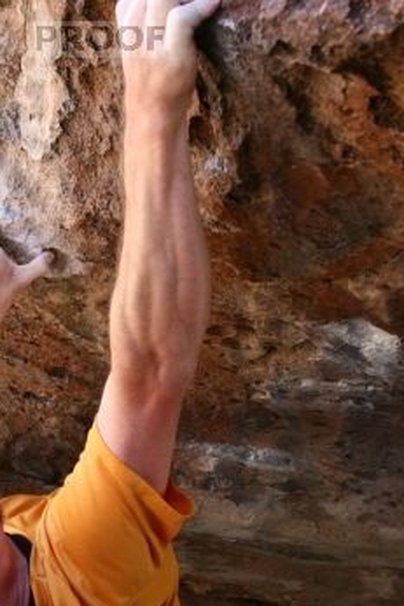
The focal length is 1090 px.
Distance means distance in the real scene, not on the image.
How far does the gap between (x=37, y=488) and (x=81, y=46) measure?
51.7 inches

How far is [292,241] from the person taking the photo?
67.3 inches

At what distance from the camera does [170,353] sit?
1511mm

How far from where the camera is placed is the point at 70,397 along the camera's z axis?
7.67ft

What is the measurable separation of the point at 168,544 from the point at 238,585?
1.49 m

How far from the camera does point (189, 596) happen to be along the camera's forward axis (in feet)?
11.1

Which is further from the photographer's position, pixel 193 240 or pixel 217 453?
pixel 217 453

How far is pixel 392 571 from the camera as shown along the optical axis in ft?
8.92

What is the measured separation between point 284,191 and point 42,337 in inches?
28.9

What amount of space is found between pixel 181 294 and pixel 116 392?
174 mm

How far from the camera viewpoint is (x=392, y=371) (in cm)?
198

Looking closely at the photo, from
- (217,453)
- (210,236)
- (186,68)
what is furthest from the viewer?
(217,453)

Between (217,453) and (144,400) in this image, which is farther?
(217,453)

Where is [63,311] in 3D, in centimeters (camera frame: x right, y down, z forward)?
(-26, 2, 205)

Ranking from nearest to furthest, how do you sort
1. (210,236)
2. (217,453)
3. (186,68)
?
1. (186,68)
2. (210,236)
3. (217,453)

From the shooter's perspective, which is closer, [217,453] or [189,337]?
[189,337]

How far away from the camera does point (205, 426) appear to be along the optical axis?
2.30 m

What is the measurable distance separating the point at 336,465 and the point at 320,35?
1.15m

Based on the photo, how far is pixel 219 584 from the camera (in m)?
3.21

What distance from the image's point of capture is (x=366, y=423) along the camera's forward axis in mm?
2168

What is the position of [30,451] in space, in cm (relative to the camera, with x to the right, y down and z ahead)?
(-40, 35, 253)

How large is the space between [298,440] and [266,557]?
622 millimetres

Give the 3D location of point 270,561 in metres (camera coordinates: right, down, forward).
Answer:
(0.18, 0.67, 2.80)
